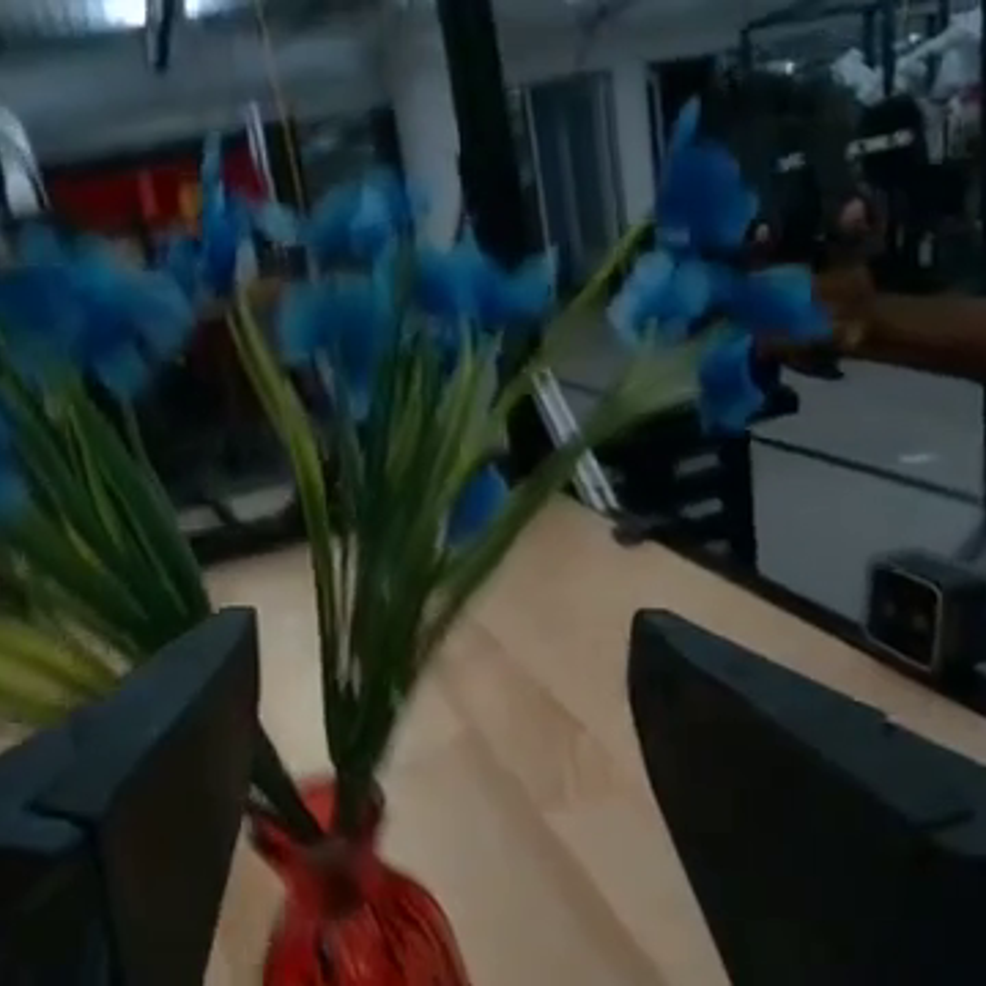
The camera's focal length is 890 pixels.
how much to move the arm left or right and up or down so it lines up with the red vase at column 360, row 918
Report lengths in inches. 0.6 inches left and 5.3 inches down.
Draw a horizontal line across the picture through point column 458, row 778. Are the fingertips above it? Yes.
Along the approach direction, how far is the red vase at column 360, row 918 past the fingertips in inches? Around 3.6 inches to go.
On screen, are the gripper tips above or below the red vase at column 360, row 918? The gripper tips appear above the red vase at column 360, row 918 in the photo.
